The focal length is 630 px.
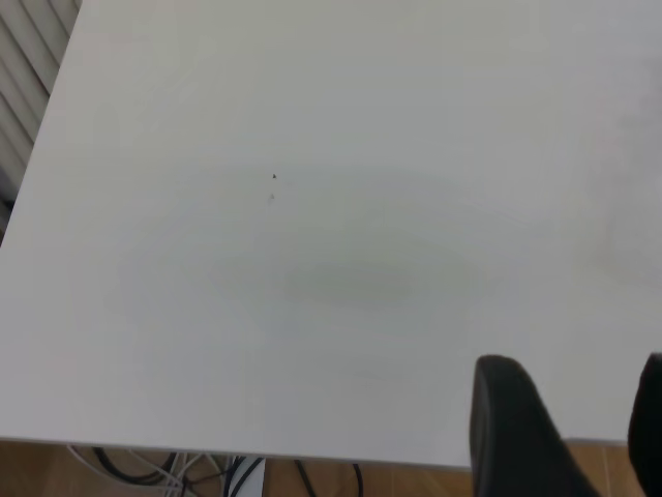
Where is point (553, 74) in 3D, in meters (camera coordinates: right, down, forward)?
(0.207, -0.175, 0.613)

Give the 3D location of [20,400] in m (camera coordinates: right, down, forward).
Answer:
(-0.238, 0.108, 0.480)

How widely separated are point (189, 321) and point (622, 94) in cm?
44.6

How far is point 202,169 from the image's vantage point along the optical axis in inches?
22.45

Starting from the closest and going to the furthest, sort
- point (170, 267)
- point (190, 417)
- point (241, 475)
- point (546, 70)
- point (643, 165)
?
point (190, 417), point (170, 267), point (643, 165), point (546, 70), point (241, 475)

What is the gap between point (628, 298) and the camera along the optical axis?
0.511 meters

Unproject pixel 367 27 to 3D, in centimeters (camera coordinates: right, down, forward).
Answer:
(3.0, -23.1, 64.3)

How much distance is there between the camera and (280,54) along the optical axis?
2.064 ft

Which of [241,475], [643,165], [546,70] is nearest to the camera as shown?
[643,165]

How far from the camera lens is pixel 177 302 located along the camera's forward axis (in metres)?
0.513

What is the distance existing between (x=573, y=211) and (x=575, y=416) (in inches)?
6.92

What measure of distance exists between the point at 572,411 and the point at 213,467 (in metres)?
0.839

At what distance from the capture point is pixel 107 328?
50.4cm

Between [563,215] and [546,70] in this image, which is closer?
[563,215]

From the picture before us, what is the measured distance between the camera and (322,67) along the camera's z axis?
62.1 cm

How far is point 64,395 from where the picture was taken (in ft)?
1.580

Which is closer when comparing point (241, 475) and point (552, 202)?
point (552, 202)

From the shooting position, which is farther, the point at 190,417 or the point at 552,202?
the point at 552,202

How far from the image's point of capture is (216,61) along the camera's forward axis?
2.054 ft

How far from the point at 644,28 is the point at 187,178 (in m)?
0.473

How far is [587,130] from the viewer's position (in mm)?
584

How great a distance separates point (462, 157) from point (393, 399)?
0.229 meters

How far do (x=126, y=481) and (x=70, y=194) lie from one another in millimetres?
787
